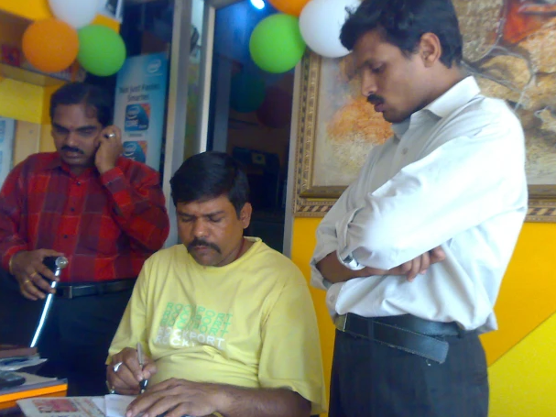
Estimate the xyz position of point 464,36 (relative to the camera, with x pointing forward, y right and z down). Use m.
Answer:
(1.90, 0.60, -0.55)

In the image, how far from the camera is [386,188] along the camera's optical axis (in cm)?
106

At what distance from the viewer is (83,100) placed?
224cm

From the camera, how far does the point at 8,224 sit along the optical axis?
2258mm

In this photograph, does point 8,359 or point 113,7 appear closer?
point 8,359

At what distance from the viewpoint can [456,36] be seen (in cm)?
125

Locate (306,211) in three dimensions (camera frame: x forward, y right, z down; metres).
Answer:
(2.25, 0.11, 0.01)

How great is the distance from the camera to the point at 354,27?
4.23 feet

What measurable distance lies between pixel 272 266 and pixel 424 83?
2.17ft

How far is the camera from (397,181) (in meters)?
1.05

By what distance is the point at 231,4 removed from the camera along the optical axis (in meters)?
3.06

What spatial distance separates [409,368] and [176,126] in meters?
2.19

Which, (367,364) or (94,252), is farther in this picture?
(94,252)

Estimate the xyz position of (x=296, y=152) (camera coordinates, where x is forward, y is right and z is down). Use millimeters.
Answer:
(2302, 71, -219)

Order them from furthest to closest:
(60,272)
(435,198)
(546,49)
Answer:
(60,272) > (546,49) > (435,198)

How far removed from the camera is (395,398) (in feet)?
3.69

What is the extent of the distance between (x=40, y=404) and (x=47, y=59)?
194 cm

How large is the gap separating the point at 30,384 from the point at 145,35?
2.48 m

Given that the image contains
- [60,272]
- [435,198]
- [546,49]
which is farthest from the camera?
[60,272]

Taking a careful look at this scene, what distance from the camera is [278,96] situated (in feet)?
9.15

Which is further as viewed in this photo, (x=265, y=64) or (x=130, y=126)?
(x=130, y=126)

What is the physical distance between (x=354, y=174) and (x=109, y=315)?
1.01 metres

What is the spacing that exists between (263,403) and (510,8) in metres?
1.38
